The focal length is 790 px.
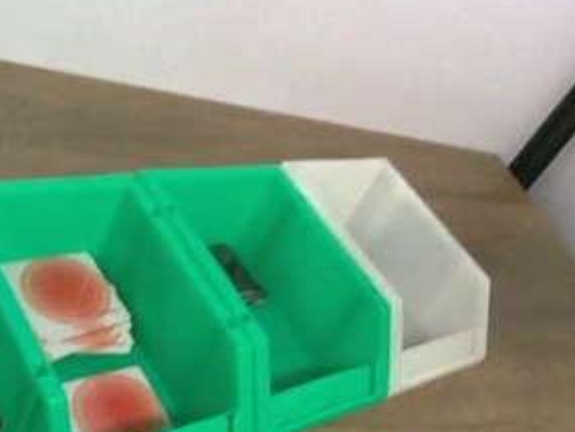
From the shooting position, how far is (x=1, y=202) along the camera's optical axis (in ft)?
1.472

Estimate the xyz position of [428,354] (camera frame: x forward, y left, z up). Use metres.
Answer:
(0.560, -0.102, -0.100)

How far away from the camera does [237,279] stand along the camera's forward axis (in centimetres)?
58.5

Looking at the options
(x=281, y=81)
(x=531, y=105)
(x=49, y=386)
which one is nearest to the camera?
(x=49, y=386)

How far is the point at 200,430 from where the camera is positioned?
0.423m

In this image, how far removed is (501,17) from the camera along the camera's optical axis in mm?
829

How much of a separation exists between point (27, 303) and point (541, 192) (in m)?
0.719

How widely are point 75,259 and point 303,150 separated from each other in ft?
1.052

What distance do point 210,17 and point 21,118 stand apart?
0.615 feet

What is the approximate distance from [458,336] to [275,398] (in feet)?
0.620

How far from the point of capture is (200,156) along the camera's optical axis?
2.287ft

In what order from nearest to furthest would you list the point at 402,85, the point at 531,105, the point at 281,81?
the point at 281,81, the point at 402,85, the point at 531,105

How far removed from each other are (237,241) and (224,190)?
5.9 cm

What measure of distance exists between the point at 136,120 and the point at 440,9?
12.65 inches

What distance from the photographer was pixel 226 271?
1.924 feet

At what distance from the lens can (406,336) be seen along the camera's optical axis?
63.5 cm

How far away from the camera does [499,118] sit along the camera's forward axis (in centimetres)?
94.4

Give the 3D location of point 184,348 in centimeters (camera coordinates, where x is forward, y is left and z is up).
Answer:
(46.7, 6.0, -7.8)

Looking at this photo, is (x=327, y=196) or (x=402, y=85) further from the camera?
(x=402, y=85)

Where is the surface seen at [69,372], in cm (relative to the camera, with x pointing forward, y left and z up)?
(46.5, 12.6, -9.1)

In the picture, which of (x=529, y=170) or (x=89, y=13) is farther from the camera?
(x=529, y=170)

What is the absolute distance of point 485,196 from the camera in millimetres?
889

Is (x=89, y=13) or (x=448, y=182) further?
(x=448, y=182)
